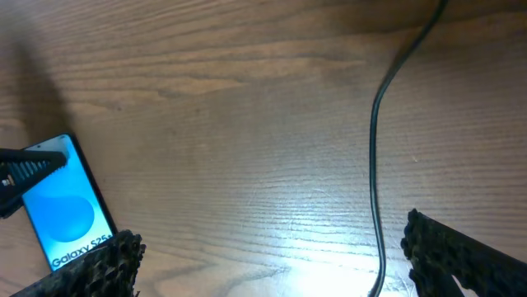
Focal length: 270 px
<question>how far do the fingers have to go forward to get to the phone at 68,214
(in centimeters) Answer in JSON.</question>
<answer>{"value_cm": 17.8}</answer>
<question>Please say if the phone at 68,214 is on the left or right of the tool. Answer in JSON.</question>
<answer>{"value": "left"}</answer>
